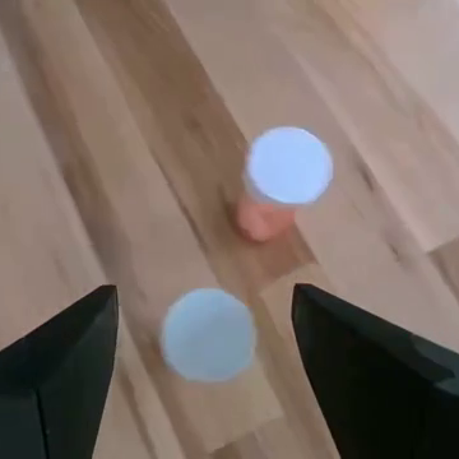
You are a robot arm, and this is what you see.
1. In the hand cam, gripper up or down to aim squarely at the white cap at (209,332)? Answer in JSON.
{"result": "down"}
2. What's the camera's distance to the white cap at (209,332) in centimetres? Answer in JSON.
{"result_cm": 11.5}
